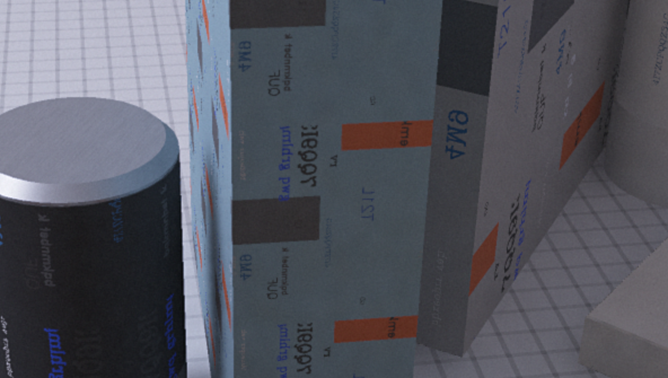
The distance between the camera and the surface at (587, 319) comes out to 503 mm.
A straight line from the surface at (392, 97) to the can at (81, 290) would be 118 mm long.
The depth of the can at (81, 290) is 395 mm.
The distance between the lens and the surface at (608, 53) is 625 mm.
distance from the surface at (608, 53) to the surface at (420, 374) is roughly 205 mm
Comparing the surface at (420, 374) with the surface at (10, 349), the object at greater depth is the surface at (420, 374).
The camera sees the surface at (225, 31) at a depth of 340 mm.
distance from the surface at (587, 319) to the surface at (10, 349) is roughly 219 mm
